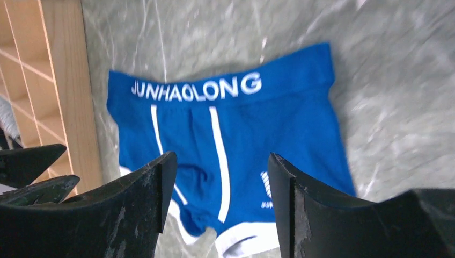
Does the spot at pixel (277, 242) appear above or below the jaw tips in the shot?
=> Below
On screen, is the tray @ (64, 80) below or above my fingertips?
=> Above
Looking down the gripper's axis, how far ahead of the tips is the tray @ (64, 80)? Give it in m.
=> ~0.194 meters
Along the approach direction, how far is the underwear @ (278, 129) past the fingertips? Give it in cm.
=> ~5.3 centimeters
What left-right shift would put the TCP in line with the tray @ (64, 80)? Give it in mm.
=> Left 246 millimeters
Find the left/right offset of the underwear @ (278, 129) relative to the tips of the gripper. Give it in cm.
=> Right 4.8 centimeters
